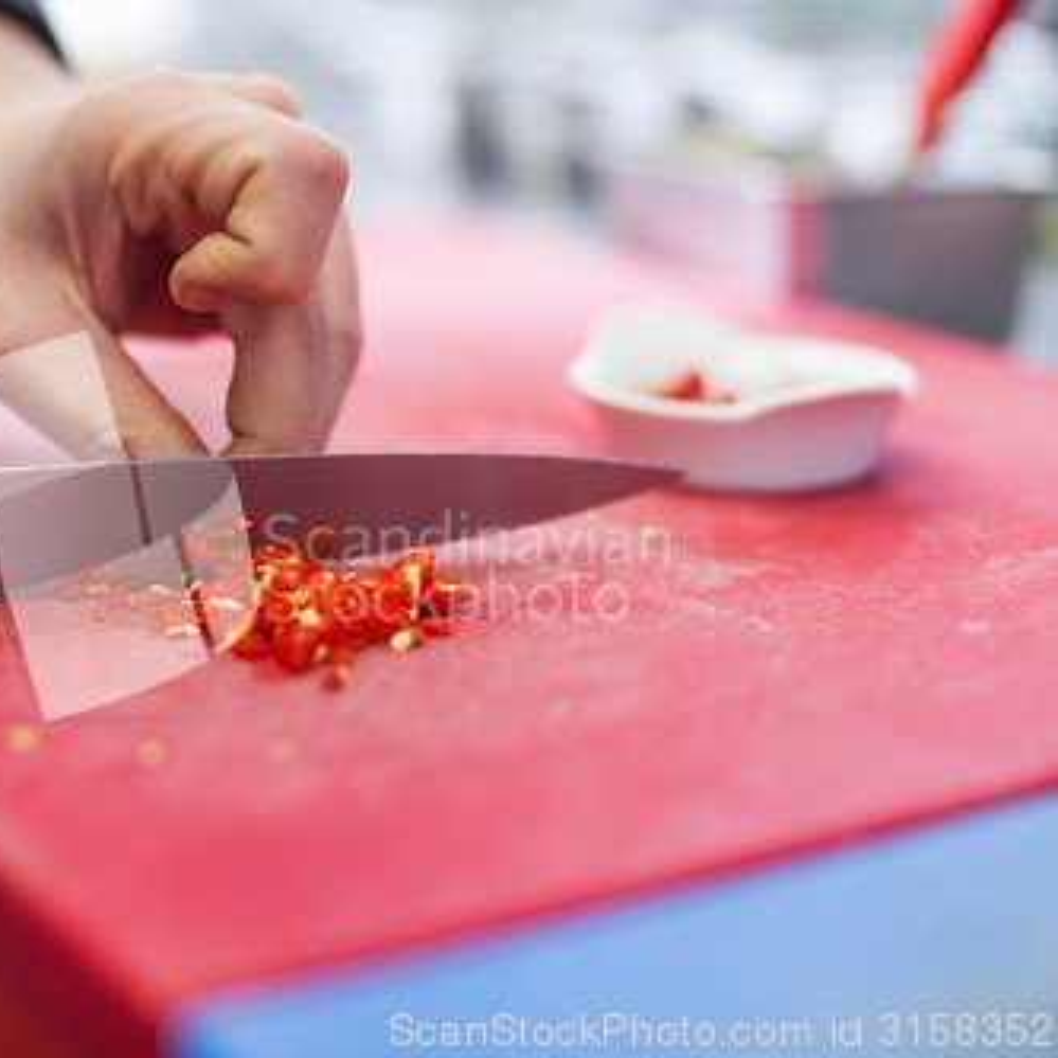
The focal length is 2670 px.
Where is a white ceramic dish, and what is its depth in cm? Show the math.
Position in the image: (767, 405)
Edges: (570, 373), (888, 424)
Size in the image = sqrt((888 - 570)**2 + (424 - 373)**2) = 322 px
True size ~ 8.5 cm
Distance = focal length * true size / size in the image = 2670 * 8.5 / 322 = 70.5 cm
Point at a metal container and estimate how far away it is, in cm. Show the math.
Position in the image: (837, 239)
Edges: (602, 204), (1021, 268)
Size in the image = sqrt((1021 - 602)**2 + (268 - 204)**2) = 424 px
True size ~ 15.7 cm
Distance = focal length * true size / size in the image = 2670 * 15.7 / 424 = 98.9 cm
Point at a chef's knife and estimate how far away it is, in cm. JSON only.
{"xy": [122, 522], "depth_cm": 62.1}
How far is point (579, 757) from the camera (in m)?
0.536
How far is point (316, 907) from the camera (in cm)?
48.8
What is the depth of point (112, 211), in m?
0.666
